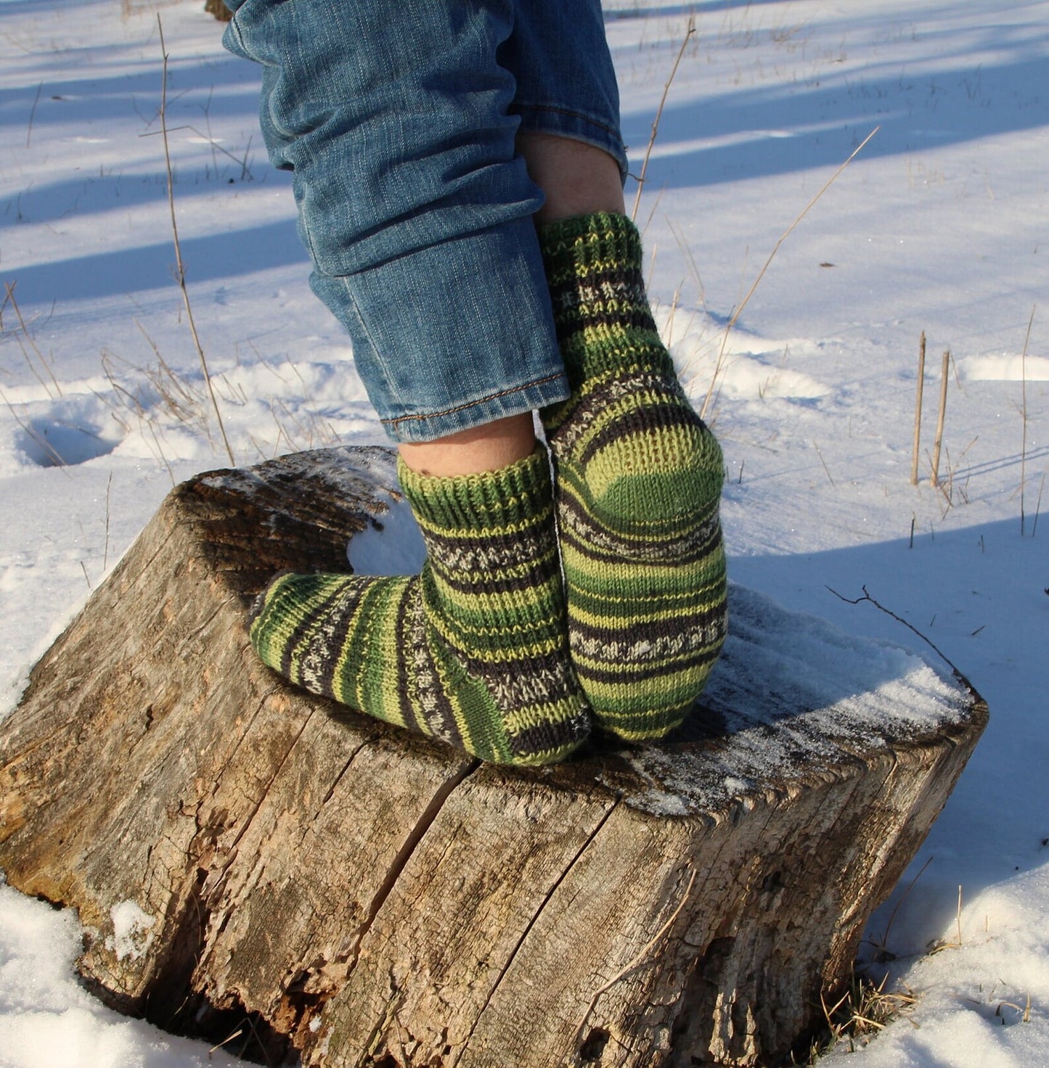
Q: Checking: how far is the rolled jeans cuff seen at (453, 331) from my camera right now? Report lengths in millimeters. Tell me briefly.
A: Somewhere near 798 mm.
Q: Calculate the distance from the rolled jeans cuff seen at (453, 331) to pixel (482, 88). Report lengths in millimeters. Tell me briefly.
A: Approximately 122 mm.
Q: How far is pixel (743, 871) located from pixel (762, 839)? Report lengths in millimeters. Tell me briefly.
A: About 22 mm apart.
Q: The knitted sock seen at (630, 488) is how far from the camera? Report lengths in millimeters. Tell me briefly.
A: It's roughly 822 mm from the lens.
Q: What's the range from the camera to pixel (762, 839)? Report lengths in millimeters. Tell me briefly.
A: Maybe 898 mm.
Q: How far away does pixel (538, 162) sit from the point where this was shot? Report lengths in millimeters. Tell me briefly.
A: Somewhere near 850 mm.
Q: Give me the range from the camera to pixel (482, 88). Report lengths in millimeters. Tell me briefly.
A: Depth: 792 mm.
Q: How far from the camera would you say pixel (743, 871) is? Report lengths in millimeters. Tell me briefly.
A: Roughly 901 mm from the viewpoint.
